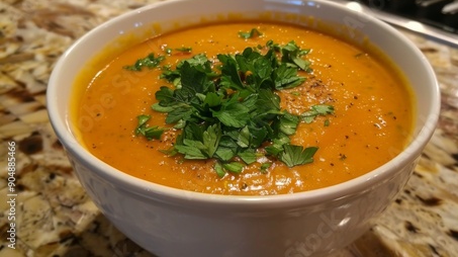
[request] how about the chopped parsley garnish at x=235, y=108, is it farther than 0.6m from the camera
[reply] no
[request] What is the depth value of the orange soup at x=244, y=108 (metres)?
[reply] 0.299
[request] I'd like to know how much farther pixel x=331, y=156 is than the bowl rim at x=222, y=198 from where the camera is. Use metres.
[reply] 0.051
